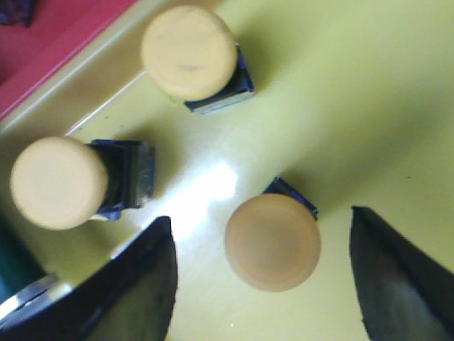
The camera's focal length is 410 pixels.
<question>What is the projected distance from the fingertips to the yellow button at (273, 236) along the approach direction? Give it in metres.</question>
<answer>0.04 metres.</answer>
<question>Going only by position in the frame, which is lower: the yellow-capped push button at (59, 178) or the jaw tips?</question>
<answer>The jaw tips.</answer>
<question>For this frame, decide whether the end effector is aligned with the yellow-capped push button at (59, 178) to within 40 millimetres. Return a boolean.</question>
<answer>False</answer>
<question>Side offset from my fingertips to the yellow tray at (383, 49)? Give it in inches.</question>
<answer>Right by 3 inches.</answer>
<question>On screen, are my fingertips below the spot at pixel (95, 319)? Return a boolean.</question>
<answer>False.</answer>
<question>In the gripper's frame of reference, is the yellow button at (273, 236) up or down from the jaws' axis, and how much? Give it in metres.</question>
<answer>Down by 0.02 metres.</answer>
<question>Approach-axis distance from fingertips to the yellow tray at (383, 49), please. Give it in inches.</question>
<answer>5 inches.</answer>
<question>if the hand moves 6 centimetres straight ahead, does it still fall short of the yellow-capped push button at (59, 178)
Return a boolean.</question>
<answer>False</answer>
